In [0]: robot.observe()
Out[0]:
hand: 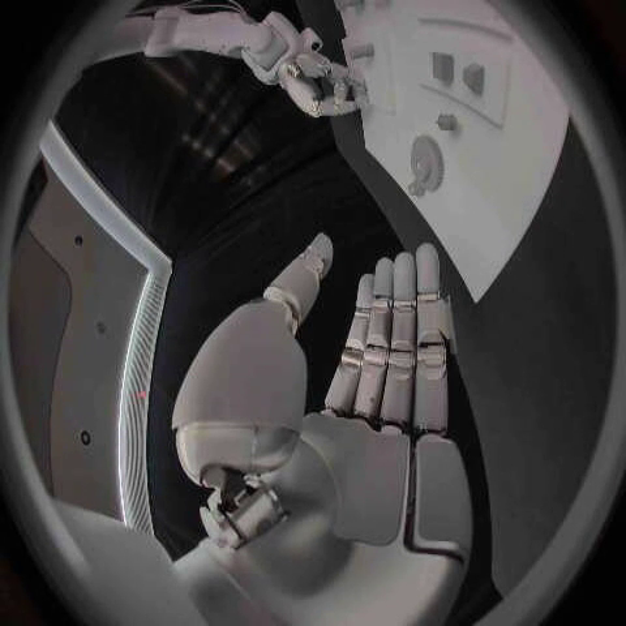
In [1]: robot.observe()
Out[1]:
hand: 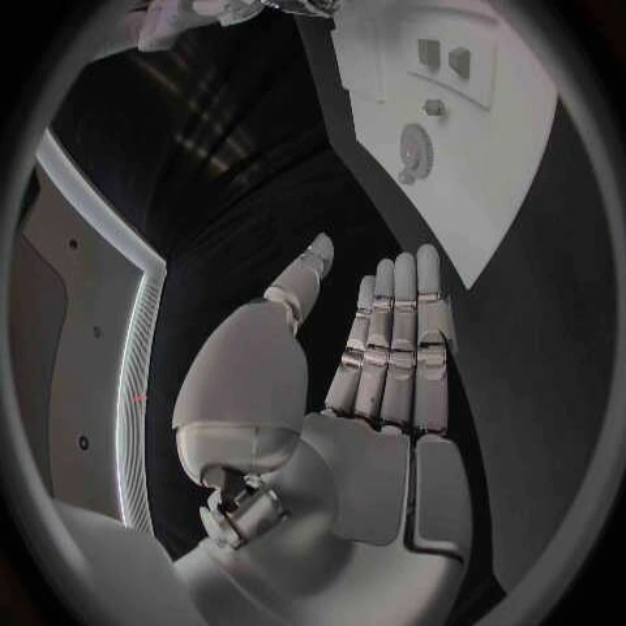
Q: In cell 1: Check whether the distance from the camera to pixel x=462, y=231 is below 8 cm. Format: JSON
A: {"value": false}
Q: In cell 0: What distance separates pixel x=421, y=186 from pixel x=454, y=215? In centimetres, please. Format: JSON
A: {"value_cm": 5.8}
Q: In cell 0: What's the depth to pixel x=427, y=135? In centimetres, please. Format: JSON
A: {"value_cm": 15.9}
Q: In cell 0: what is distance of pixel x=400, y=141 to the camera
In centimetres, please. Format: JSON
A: {"value_cm": 22.2}
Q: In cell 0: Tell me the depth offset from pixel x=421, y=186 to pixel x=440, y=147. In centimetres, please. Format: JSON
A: {"value_cm": -5.6}
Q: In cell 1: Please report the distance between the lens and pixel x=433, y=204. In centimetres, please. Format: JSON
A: {"value_cm": 20.1}
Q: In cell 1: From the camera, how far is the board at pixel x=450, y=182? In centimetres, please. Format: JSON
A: {"value_cm": 15.2}
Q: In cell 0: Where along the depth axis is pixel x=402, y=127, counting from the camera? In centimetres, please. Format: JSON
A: {"value_cm": 20.0}
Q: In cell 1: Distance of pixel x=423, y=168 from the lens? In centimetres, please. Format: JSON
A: {"value_cm": 17.5}
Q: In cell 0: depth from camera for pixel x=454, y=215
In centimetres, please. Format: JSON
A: {"value_cm": 17.6}
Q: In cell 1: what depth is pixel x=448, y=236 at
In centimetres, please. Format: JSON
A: {"value_cm": 19.7}
